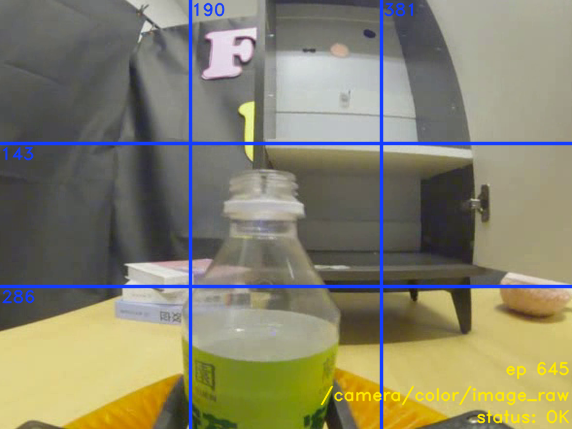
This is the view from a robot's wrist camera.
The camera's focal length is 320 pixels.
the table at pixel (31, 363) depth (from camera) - 26 centimetres.
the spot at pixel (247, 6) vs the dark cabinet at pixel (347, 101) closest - The dark cabinet at pixel (347, 101).
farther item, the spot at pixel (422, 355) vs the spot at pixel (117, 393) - The spot at pixel (422, 355).
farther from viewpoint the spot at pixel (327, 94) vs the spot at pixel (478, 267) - The spot at pixel (327, 94).
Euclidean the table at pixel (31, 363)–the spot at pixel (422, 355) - 57 centimetres.
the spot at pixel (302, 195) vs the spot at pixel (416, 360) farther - The spot at pixel (302, 195).
